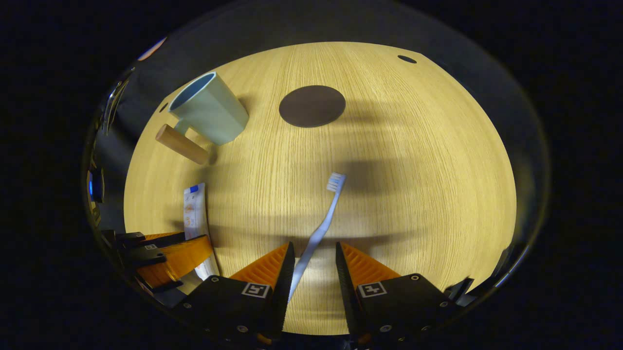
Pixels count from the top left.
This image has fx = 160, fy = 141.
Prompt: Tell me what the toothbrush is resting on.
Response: The toothbrush is resting on the wood-grain tabletop.

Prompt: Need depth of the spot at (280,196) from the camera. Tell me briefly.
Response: 0.151 meters.

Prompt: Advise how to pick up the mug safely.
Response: Grip it gently and keep it level.

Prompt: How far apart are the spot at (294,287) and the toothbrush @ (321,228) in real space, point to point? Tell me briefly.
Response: Around 0.080 meters.

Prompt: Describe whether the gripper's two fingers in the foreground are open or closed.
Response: The gripper's two fingers are open, with a gap between them.

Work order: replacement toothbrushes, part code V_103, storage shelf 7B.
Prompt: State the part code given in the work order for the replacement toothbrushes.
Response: The part code for the replacement toothbrushes is V_103.

